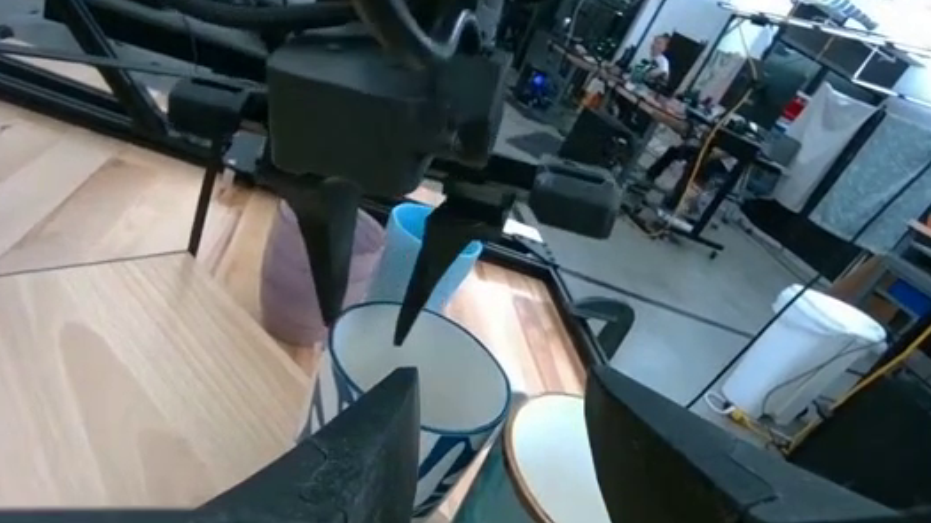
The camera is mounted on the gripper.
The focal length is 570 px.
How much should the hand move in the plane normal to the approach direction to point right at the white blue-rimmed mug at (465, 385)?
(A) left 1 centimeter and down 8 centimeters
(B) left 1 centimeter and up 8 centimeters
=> A
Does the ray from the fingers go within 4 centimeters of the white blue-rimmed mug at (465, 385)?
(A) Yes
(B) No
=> B
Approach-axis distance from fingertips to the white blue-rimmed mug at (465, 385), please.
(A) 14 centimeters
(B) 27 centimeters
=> A
